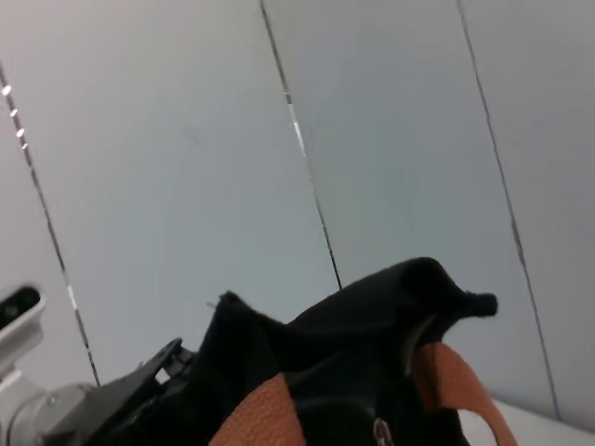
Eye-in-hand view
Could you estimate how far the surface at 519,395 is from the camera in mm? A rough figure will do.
roughly 651 mm
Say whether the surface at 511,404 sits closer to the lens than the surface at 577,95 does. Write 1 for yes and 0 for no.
0
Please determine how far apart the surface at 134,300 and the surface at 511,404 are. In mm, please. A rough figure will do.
roughly 531 mm
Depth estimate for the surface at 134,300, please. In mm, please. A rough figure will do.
roughly 834 mm
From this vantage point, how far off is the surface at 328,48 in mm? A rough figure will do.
roughly 818 mm
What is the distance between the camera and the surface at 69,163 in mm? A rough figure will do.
roughly 799 mm
